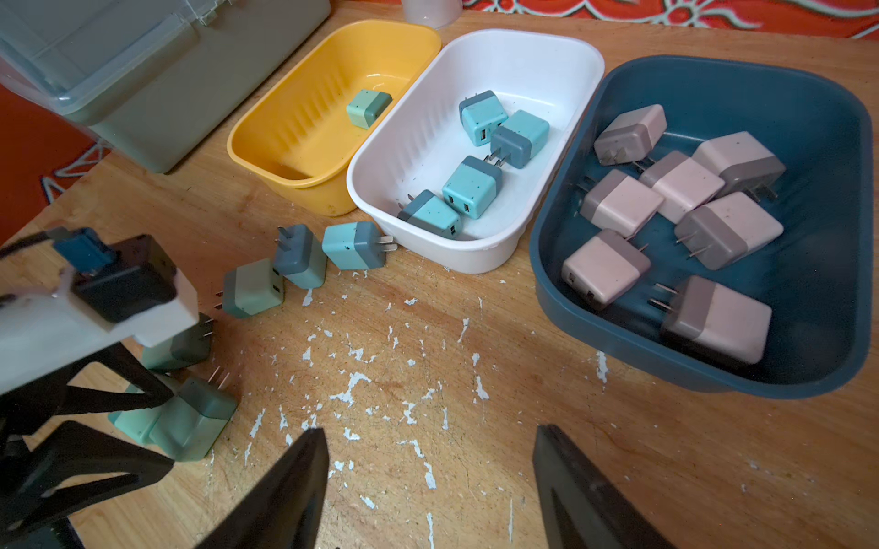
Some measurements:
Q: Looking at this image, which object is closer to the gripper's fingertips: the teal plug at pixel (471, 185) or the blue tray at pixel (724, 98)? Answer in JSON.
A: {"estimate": "teal plug"}
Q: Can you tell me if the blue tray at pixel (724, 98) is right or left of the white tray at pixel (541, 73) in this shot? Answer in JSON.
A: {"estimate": "right"}
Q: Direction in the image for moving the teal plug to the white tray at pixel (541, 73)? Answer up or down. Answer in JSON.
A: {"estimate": "up"}
